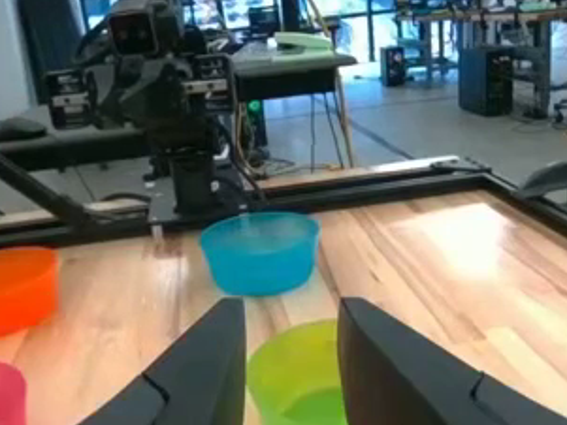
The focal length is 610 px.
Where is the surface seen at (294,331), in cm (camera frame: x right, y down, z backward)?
(0.7, 8.3, -42.4)

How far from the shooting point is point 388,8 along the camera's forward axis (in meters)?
5.204

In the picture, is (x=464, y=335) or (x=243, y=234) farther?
(x=243, y=234)

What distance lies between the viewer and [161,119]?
0.579 m

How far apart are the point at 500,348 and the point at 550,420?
0.417 meters

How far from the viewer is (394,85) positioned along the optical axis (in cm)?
548.2

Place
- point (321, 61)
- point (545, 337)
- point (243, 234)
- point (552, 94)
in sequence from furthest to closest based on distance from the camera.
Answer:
point (552, 94) → point (321, 61) → point (243, 234) → point (545, 337)

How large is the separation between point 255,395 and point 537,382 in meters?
0.189

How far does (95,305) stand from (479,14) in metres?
4.474

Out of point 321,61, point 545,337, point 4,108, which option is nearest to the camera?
point 545,337

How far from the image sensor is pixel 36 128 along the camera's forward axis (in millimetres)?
1135

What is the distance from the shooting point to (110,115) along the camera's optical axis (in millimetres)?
537

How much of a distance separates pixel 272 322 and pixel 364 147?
3.686m

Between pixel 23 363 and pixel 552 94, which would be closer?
pixel 23 363

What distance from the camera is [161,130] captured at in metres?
0.708

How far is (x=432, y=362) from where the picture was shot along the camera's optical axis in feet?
0.265

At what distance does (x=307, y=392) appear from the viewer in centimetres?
41.7

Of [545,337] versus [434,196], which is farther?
[434,196]

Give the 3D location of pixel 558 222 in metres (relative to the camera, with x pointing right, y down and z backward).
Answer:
(0.288, 0.011, -0.662)

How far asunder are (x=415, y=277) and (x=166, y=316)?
233mm

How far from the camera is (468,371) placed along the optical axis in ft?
0.259

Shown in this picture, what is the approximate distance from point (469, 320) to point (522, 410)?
45.1cm

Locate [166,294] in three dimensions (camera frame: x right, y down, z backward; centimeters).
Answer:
(-11.5, 8.0, -58.6)
